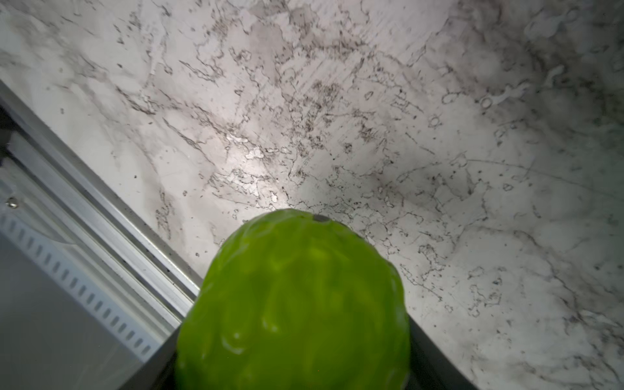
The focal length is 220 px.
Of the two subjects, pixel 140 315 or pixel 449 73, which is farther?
pixel 140 315

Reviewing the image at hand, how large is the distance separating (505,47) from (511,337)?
17.8cm

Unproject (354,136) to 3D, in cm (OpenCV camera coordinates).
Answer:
(3.3, -3.1, 14.0)

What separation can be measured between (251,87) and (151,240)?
152mm

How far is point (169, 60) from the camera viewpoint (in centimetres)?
14.9

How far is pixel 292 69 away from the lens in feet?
0.45

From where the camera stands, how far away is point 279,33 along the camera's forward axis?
0.13 m

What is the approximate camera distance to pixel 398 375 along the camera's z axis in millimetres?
63

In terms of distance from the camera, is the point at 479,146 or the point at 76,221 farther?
the point at 76,221

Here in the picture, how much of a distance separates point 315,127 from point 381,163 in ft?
0.16

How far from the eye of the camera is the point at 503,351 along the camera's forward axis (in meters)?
0.16

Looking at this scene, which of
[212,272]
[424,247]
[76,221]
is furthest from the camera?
[76,221]

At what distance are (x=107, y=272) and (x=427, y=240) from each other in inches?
11.22

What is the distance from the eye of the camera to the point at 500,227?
0.14 metres

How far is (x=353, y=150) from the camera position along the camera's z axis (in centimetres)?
14.3

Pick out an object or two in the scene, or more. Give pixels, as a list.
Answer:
- custard apple (293, 304)

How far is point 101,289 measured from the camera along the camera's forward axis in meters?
0.22

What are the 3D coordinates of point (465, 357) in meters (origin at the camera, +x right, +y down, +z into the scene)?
(0.123, 0.119, 0.166)
